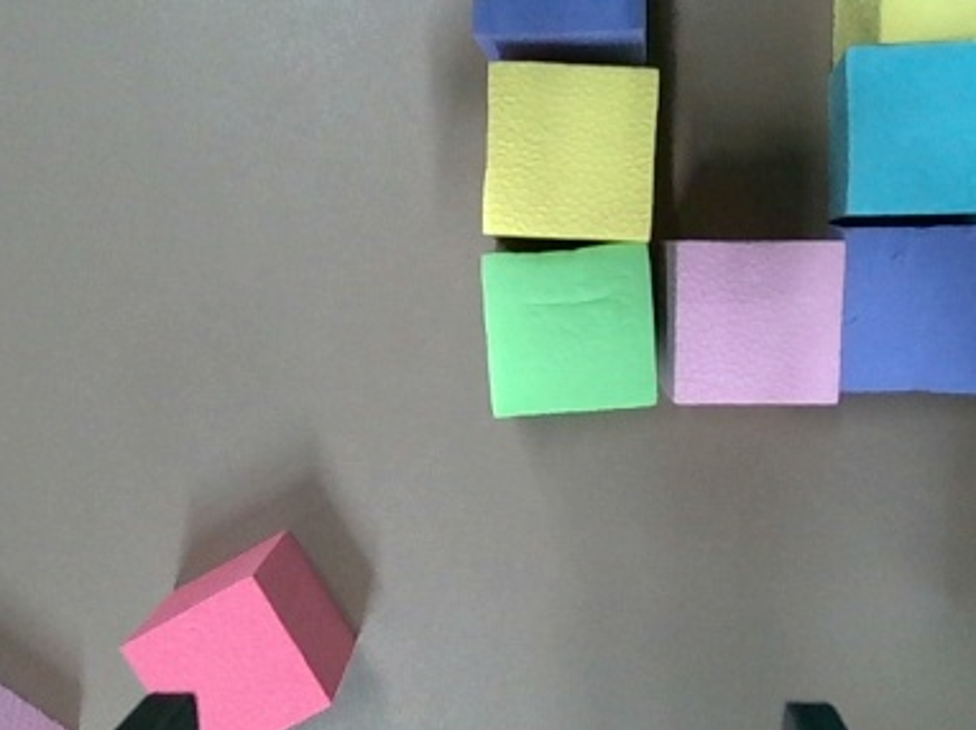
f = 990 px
If each half of the frame held a separate inventory, which half's inventory, left or right, would contain the light blue block at pixel 931,118?
right

If this photo were printed and then turned round through a full circle, which side would the light blue block at pixel 931,118 be on, left or right?
right

Treating the image as a 2D array with row 0 at the bottom, is the red block at pixel 254,636 in a higher-numbered row than the light blue block at pixel 931,118?
no

Cropping in from just one edge, from which edge, top or bottom, would the green block at pixel 565,315 survive longer than the light blue block at pixel 931,118?
top

If a plate must go to the right of both the green block at pixel 565,315 and the red block at pixel 254,636 in the image, which one must it go beside, the red block at pixel 254,636 or the green block at pixel 565,315?
the green block

If the photo were rotated 180 degrees, which side of the red block at pixel 254,636 would the green block at pixel 565,315 be on, left or right?
left

